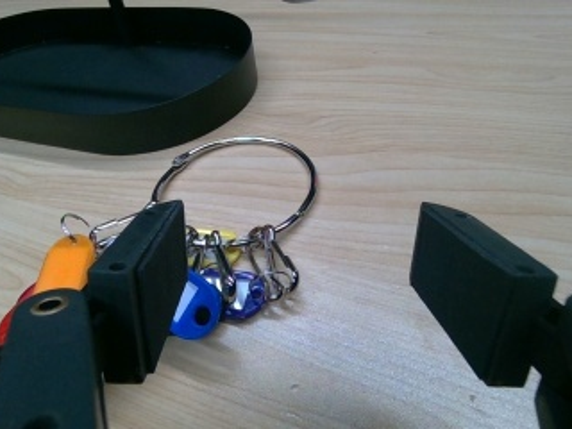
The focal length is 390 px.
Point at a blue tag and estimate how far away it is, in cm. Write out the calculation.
Position in the image: (197, 310)
Endpoints: (190, 338), (207, 284)
Size in the image = sqrt((207 - 190)^2 + (338 - 284)^2) = 57 px
Real size: about 1.9 cm
Depth = focal length * real size / size in the image = 390 * 1.9 / 57 = 13.0 cm
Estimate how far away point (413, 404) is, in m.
0.128
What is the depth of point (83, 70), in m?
0.334
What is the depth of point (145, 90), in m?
0.296
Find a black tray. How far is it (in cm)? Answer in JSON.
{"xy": [67, 77], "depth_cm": 32.8}
